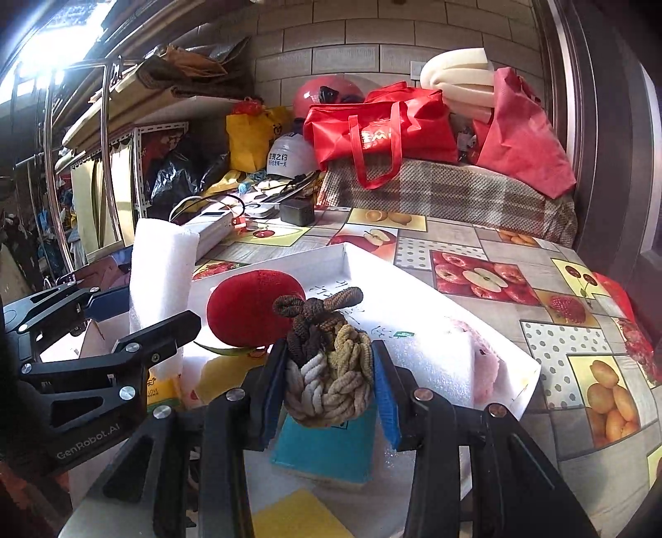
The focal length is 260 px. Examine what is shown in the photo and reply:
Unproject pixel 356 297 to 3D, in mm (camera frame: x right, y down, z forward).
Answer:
(14, 8, 130)

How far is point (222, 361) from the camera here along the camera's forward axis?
0.512 feet

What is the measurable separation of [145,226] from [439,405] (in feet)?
0.54

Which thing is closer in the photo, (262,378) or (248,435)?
(248,435)

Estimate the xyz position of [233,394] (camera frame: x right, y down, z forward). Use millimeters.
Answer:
(-33, 39, 78)

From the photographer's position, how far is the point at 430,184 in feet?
1.89

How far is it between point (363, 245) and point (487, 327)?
0.836 feet

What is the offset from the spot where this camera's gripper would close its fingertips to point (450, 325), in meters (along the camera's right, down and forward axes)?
(0.095, -0.003, 0.054)

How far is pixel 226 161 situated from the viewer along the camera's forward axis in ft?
2.63

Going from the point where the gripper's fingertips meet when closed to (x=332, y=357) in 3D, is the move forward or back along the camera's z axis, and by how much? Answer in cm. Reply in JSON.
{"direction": "back", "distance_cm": 1.9}

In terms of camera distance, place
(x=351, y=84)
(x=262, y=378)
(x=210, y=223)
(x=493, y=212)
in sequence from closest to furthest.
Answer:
1. (x=262, y=378)
2. (x=210, y=223)
3. (x=493, y=212)
4. (x=351, y=84)

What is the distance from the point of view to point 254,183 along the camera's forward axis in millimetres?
808

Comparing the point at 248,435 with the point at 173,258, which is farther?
the point at 173,258

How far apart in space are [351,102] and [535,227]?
627 mm

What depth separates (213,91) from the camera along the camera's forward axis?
623mm

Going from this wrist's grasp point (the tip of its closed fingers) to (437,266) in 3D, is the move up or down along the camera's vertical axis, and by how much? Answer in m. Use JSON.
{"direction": "up", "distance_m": 0.058}

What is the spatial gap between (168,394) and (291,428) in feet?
0.28

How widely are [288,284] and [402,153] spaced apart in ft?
1.79

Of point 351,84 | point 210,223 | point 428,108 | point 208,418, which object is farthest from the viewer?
point 351,84

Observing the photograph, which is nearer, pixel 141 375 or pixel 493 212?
pixel 141 375

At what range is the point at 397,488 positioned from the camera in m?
0.11

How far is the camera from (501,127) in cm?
42.7

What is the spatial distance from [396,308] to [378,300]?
2.4 cm

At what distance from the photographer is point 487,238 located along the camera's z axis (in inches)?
16.59

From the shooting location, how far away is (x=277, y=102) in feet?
2.85

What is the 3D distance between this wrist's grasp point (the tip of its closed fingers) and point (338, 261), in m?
0.18

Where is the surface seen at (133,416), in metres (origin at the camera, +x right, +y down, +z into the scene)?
(-0.068, 0.047, 0.060)
